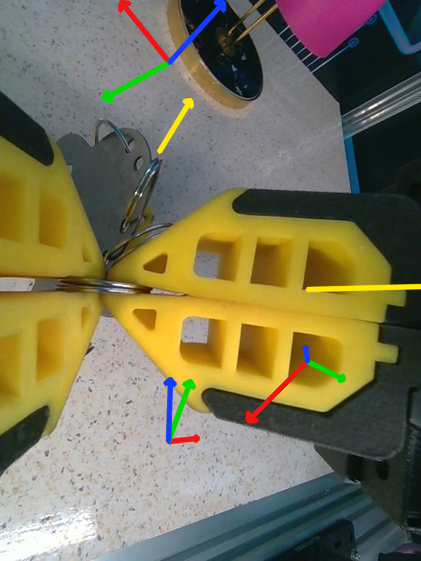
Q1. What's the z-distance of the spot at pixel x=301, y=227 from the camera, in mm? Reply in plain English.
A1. Around 75 millimetres.

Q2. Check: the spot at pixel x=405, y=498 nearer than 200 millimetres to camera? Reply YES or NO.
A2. YES

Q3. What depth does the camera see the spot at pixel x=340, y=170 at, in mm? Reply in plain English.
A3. Roughly 672 millimetres from the viewpoint.

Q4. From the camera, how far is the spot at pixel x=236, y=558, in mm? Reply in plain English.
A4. I'd say 303 millimetres.

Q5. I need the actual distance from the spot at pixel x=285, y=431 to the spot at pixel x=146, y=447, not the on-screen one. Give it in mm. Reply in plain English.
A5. roughly 224 millimetres

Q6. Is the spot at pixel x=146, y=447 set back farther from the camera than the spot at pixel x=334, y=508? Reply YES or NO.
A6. NO

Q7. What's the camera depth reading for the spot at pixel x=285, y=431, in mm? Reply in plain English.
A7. Estimated at 71 millimetres.

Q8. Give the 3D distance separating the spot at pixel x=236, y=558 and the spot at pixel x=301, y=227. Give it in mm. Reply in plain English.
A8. Best guess: 347 millimetres.

